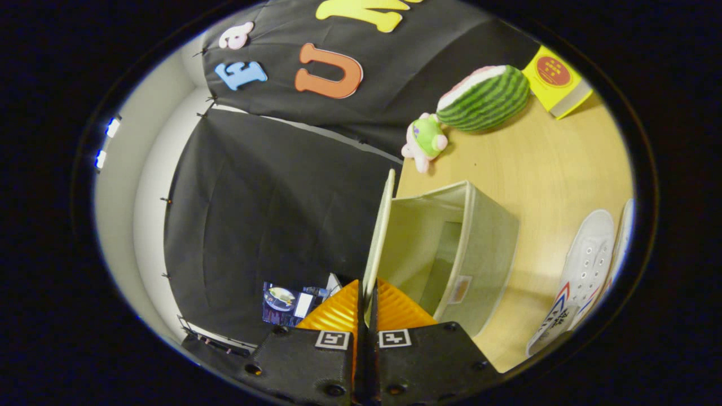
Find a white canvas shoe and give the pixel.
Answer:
[581, 270]

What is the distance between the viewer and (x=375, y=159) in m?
1.07

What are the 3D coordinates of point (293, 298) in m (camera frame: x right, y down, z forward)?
(-0.403, 0.592, 0.815)

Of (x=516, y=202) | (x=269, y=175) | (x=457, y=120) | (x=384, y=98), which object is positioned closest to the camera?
(x=516, y=202)

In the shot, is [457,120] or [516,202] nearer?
[516,202]

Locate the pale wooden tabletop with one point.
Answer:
(541,169)

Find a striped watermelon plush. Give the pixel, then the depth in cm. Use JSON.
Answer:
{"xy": [488, 98], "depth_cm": 23.7}

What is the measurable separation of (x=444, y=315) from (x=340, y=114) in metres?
0.92

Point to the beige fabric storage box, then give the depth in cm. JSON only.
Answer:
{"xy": [485, 237], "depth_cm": 19.0}

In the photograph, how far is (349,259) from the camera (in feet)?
3.52

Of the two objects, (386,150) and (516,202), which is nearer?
(516,202)

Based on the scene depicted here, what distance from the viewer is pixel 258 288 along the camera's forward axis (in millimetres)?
881

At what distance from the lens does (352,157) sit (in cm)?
103.5

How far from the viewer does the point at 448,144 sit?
521 mm

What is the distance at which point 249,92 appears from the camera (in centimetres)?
62.4

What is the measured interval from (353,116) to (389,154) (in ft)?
1.20

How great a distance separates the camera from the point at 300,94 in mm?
656

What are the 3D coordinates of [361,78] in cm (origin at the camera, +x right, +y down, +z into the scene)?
(-1.8, -54.6, 51.7)

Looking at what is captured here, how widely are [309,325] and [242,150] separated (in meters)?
1.16

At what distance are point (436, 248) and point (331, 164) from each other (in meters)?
0.82

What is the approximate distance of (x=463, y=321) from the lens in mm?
173
